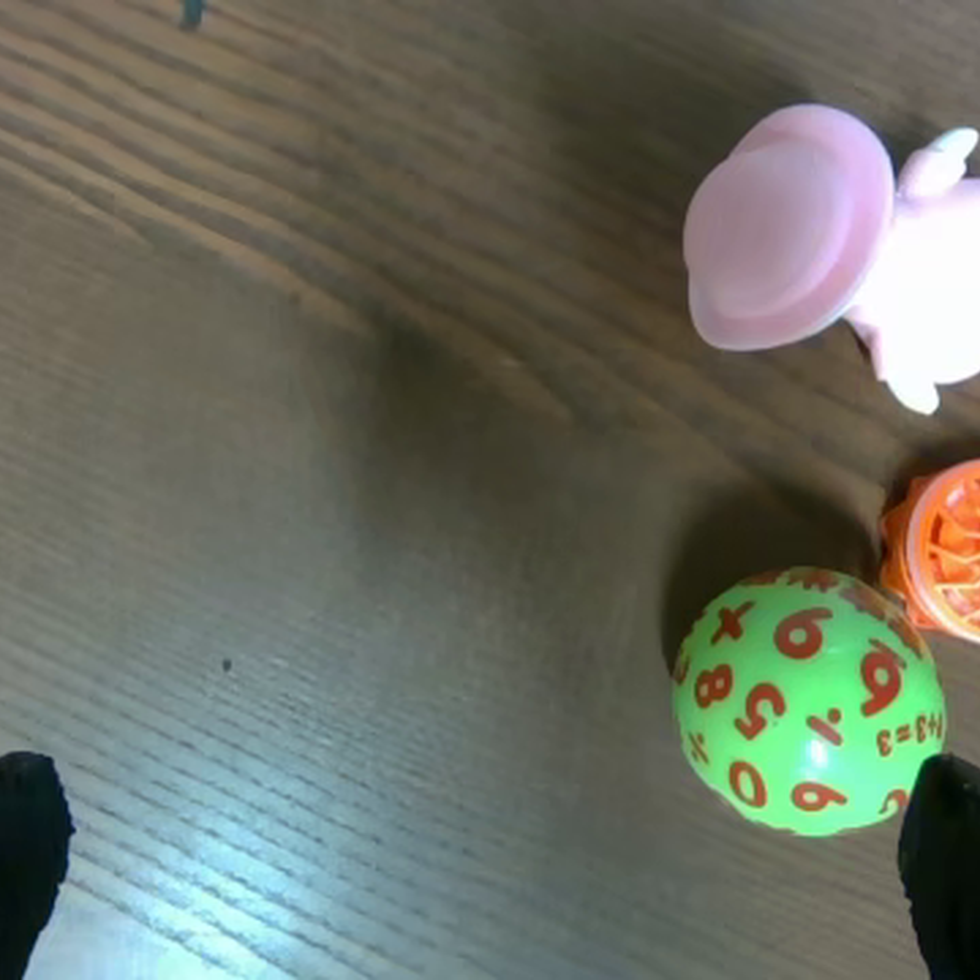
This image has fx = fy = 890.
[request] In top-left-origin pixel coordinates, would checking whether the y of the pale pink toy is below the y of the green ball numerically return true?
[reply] yes
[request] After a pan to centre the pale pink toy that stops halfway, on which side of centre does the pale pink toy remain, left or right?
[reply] right
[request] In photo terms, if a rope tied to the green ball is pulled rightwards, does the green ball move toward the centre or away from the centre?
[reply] away from the centre
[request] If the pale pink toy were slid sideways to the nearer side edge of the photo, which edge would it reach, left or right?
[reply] right
